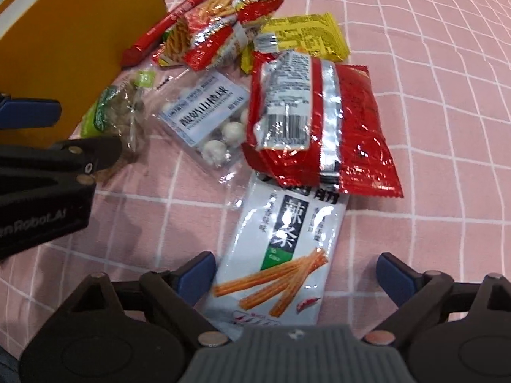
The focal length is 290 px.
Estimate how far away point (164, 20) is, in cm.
20.1
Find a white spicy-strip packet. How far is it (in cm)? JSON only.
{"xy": [270, 278], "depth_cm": 13.8}
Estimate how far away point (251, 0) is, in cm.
16.4
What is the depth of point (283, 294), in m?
0.135
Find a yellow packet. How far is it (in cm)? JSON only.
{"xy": [315, 35], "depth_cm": 20.6}
